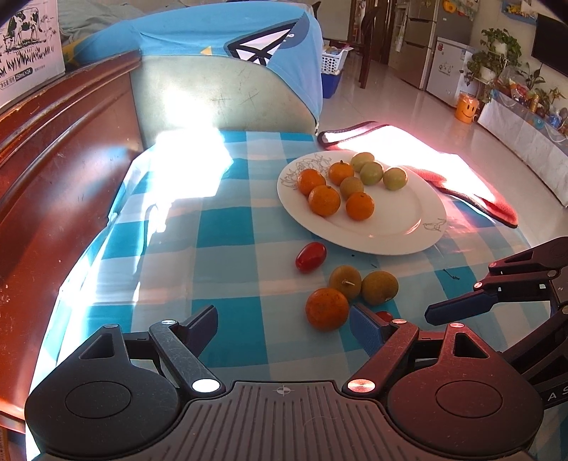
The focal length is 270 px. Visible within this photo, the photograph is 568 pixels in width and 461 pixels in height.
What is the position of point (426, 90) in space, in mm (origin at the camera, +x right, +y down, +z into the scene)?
(1634, -1794, 2372)

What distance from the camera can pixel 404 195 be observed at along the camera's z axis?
0.305m

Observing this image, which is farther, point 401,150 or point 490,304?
point 401,150

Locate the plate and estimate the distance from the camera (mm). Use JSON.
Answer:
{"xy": [401, 234], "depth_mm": 256}

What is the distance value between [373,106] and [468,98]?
1.005m

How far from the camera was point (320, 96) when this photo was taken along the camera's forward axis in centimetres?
40.1

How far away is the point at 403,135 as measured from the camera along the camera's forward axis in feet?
1.261

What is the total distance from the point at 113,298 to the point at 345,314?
19.7 centimetres

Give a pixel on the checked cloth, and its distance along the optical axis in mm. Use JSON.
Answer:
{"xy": [227, 227], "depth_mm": 261}

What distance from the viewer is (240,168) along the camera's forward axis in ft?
1.123

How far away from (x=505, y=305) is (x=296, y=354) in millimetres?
231

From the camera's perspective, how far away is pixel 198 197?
11.65 inches

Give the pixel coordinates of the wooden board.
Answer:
(53, 170)

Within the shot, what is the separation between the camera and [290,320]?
0.197 m

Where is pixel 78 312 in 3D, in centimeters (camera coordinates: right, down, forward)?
(-18.8, 6.2, 18.2)

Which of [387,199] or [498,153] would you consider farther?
[498,153]

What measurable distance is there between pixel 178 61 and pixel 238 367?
0.417m

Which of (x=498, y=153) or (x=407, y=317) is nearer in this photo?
(x=407, y=317)

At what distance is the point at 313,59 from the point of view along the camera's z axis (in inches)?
13.48

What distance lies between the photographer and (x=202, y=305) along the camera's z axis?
0.200m
